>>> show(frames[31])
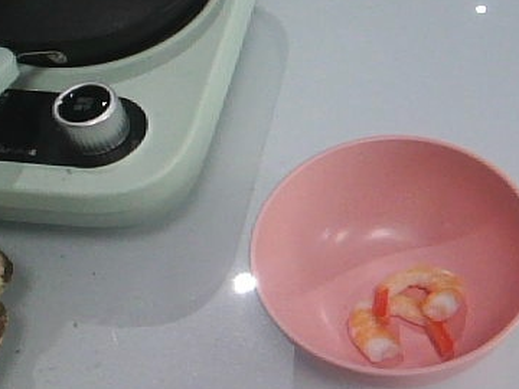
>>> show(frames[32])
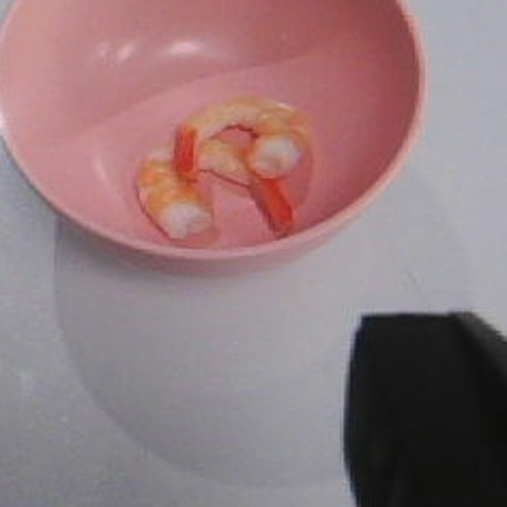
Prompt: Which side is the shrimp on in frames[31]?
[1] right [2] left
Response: 1

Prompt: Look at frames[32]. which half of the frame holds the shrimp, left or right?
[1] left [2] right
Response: 1

